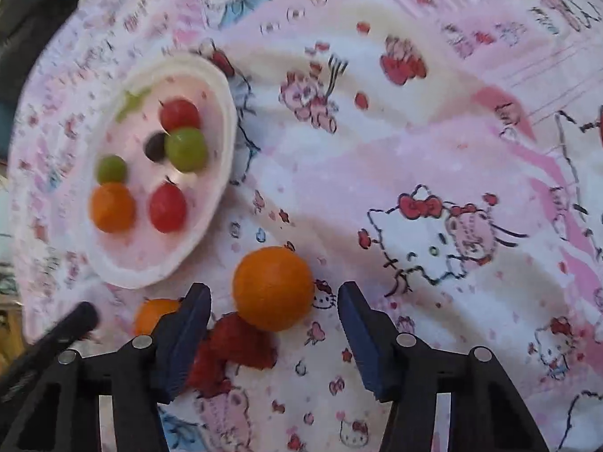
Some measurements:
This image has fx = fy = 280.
1. If the orange @ (271, 280) and the red fruit @ (177, 114) swapped places, on which side of the red fruit @ (177, 114) would the orange @ (271, 280) then be in the image, right or left?
left
2. Suppose the picture is mirrored top-to-bottom. Is the orange @ (271, 280) then to the right or left of the red fruit @ (177, 114)?
right
3. In a camera frame with z pointing forward, is the z-offset from the red fruit @ (177, 114) to the orange @ (271, 280) negative or positive?
negative
4. Reading the image from its top edge downward, does the red fruit @ (177, 114) come before the orange @ (271, 280)?
yes
